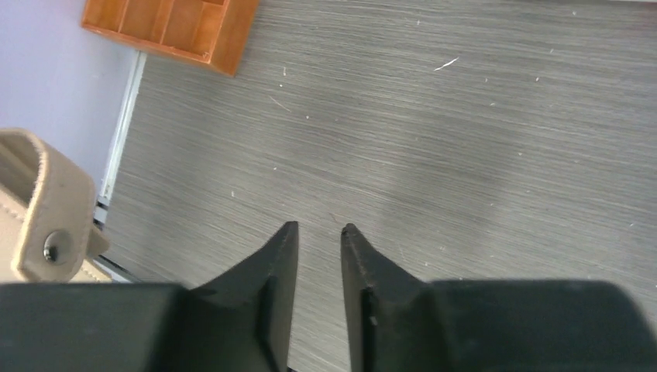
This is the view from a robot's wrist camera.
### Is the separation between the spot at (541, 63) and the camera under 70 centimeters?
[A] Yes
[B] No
[A]

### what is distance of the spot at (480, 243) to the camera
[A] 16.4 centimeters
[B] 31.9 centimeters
[B]

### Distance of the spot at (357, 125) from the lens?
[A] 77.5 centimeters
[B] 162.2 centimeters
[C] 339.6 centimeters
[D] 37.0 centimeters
[D]

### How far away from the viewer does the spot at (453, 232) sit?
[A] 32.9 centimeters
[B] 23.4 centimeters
[A]

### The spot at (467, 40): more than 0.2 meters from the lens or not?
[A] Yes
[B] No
[A]

